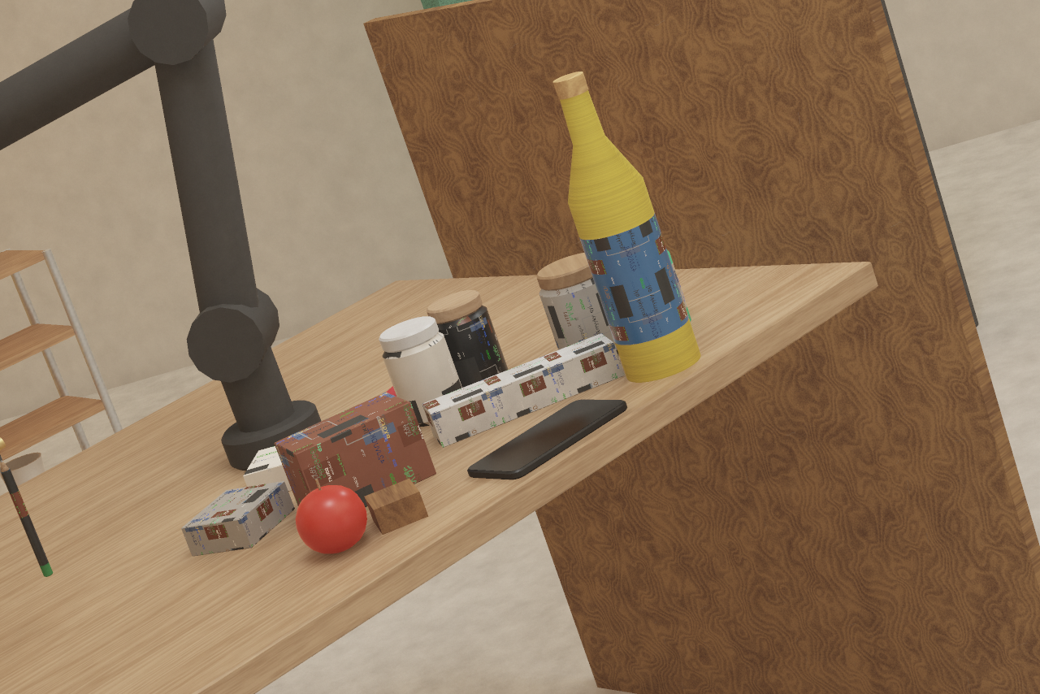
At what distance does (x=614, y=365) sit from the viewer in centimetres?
234.0

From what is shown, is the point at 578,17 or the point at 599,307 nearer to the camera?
the point at 599,307

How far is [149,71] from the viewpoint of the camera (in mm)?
5648

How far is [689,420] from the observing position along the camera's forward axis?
9.538 ft

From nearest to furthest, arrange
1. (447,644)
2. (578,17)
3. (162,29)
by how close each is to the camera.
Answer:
1. (162,29)
2. (578,17)
3. (447,644)

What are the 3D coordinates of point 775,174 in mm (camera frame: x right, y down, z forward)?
(281, -190, 2623)

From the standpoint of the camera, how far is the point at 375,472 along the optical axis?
222.2 cm

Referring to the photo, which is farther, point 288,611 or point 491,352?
point 491,352

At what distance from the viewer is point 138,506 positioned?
8.107ft

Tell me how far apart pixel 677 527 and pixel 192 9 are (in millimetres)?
1029

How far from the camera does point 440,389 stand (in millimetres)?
2389

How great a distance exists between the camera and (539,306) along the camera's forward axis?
269.9 centimetres

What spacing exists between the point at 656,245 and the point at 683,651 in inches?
38.47

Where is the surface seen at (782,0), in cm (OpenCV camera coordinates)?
(27.7, -36.5, 250.6)

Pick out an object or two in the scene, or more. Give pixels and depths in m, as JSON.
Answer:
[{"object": "phone", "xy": [547, 439], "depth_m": 2.210}, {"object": "bottle", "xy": [624, 247], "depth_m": 2.260}]

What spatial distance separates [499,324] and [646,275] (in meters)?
0.44

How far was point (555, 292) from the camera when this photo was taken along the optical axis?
240.3 centimetres

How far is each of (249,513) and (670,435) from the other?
84.6cm
